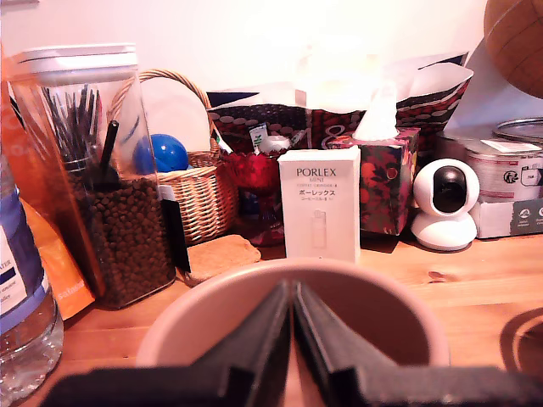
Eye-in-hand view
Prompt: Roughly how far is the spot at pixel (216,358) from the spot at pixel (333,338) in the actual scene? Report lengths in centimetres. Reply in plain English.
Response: Estimated: 2.7 cm.

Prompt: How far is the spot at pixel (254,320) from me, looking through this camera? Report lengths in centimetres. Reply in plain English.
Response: It's roughly 10.0 cm from the lens.

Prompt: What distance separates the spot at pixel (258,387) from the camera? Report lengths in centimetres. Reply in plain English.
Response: That's 7.7 cm.

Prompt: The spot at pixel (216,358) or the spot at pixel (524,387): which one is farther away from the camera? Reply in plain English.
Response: The spot at pixel (216,358) lies farther out.

